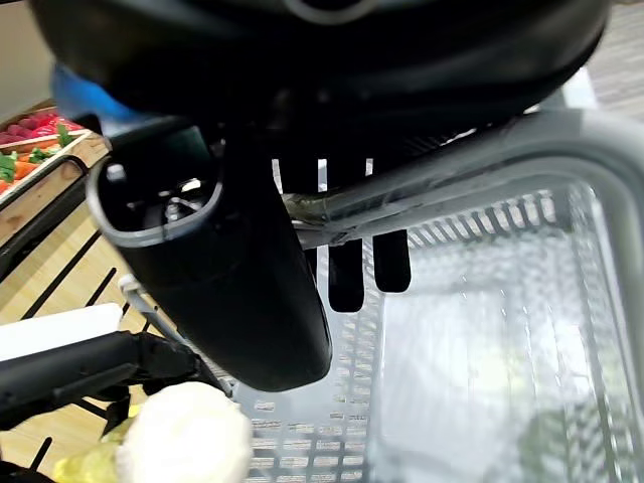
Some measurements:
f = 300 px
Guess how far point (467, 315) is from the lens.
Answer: 332 mm.
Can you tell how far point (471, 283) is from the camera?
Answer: 342 mm.
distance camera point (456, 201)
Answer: 94 mm.
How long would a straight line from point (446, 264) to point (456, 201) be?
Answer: 294 mm.
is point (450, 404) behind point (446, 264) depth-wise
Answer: No.
